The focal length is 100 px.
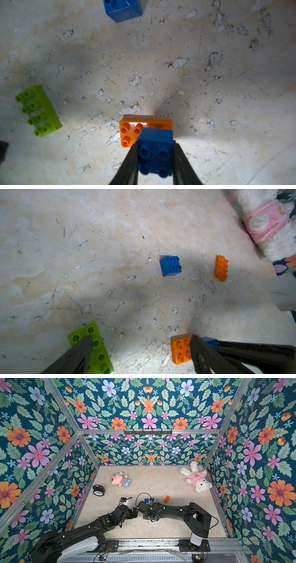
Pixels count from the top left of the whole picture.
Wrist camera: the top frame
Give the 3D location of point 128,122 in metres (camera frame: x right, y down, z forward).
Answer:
(-0.026, 0.034, 0.117)

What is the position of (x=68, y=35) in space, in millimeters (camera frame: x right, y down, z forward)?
(-101, -62, 125)

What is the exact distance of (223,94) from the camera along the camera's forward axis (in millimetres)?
111

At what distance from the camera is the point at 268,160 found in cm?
11.5

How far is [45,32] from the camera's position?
0.129 meters

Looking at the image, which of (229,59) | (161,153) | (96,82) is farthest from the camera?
(96,82)

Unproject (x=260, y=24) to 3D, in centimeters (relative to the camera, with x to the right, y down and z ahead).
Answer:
(10.0, -5.7, 9.6)

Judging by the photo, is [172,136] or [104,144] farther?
[104,144]

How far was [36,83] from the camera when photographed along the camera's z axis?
14.4 centimetres

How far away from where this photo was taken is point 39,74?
0.462 ft

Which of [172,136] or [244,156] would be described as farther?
[244,156]

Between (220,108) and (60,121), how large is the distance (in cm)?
20.9

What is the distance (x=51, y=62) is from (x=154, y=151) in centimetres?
16.3

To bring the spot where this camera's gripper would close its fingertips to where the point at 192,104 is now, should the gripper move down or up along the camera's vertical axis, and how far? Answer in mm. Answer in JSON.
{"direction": "up", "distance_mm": 36}

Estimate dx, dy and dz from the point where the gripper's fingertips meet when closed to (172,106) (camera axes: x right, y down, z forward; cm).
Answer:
(2.3, -3.4, 2.5)

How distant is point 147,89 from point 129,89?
22 mm

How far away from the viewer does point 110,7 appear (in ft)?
0.312

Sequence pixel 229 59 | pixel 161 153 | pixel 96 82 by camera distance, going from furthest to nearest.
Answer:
1. pixel 96 82
2. pixel 229 59
3. pixel 161 153

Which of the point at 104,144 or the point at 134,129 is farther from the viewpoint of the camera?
the point at 104,144

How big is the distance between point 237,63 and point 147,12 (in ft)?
0.340

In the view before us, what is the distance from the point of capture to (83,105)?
138mm

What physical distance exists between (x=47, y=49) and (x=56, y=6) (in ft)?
0.162

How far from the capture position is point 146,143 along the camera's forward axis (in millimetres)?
83

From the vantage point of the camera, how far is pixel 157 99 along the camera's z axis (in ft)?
0.400

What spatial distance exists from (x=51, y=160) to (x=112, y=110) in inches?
5.42

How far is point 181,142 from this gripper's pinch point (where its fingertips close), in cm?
4.7

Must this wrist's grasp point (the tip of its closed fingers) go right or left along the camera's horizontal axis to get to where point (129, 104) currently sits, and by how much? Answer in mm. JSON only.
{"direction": "left", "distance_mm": 28}
